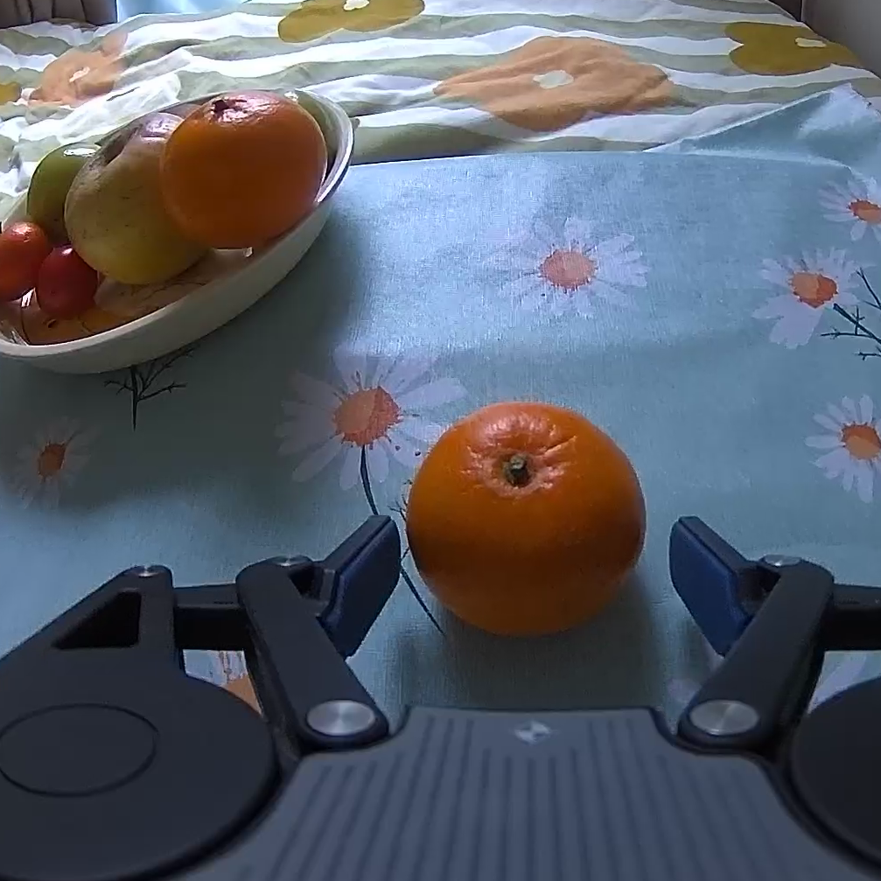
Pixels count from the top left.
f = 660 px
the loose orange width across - 0.05 m
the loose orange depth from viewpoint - 0.12 m
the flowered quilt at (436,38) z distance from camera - 0.86 m
